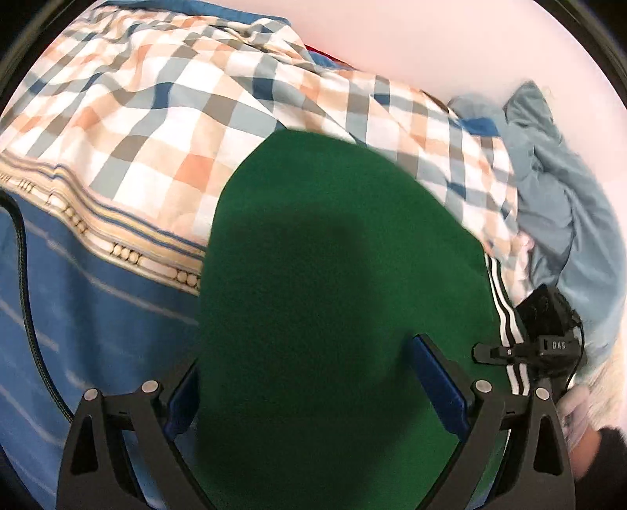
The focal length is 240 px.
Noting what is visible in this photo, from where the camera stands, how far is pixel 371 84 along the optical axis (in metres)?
0.312

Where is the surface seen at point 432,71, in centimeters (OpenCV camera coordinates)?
(27.9, -46.1, 39.5)

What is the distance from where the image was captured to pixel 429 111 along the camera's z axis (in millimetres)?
305

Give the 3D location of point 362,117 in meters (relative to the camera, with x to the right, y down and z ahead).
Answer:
(0.058, -0.185, 0.264)

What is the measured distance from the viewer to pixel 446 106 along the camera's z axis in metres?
0.417

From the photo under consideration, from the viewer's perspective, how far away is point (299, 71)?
24.7cm

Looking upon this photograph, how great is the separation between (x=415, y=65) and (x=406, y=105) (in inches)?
10.05

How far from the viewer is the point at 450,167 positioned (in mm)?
290

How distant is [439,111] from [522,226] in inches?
11.83

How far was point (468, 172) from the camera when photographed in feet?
0.978

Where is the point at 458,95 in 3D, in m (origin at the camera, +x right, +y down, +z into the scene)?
(0.360, -0.425, 0.423)

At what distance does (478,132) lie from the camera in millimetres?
340

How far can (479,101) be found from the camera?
0.388 metres

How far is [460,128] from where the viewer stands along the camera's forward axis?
311 millimetres
